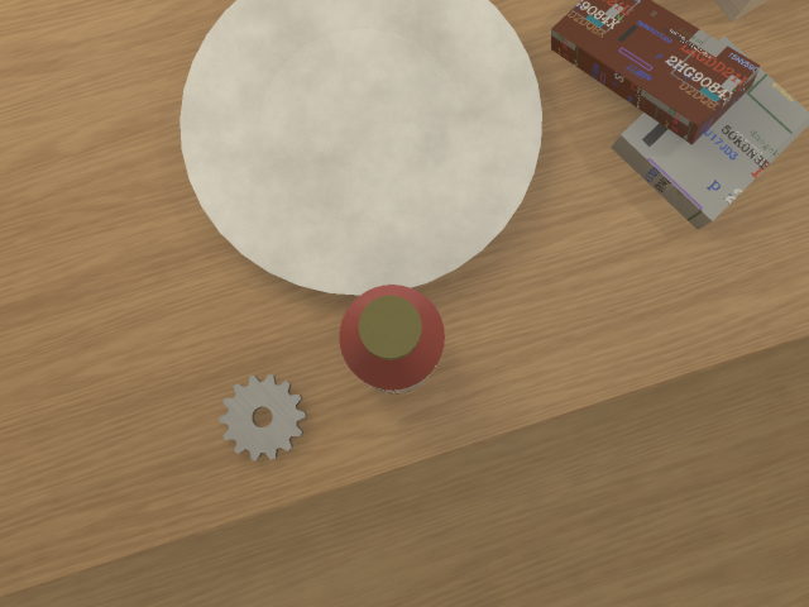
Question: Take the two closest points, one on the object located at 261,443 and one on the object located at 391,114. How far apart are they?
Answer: around 6.3 centimetres

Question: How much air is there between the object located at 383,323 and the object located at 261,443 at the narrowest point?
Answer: around 4.2 centimetres

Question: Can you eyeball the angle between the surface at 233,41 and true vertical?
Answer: around 80 deg

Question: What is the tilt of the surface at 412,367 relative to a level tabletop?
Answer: around 62 deg

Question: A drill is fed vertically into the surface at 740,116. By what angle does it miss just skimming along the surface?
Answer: around 90 deg

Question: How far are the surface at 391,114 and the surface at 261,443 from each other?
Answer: around 24.6 centimetres

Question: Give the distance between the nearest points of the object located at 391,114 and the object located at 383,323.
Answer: around 1.0 centimetres

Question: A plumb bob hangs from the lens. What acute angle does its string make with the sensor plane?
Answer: around 81 deg

